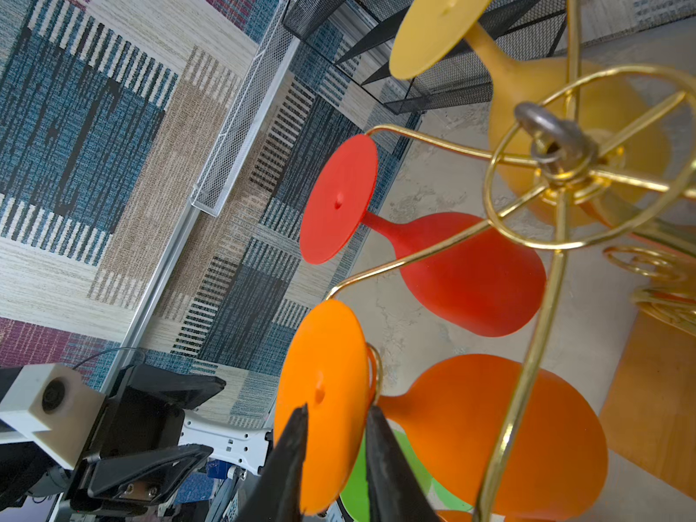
Tell me the distance from the camera to pixel column 398, row 205. Answer in a sentence.
It's 697 mm away.
Of the two, pixel column 222, row 62 and pixel column 608, row 39, which is closest to the camera? Answer in a sentence.
Pretty sure it's pixel column 608, row 39.
Is pixel column 298, row 29 nearer the camera than pixel column 408, row 60 is?
no
depth from camera for pixel column 235, row 97
Answer in a sentence.
It's 613 mm away.
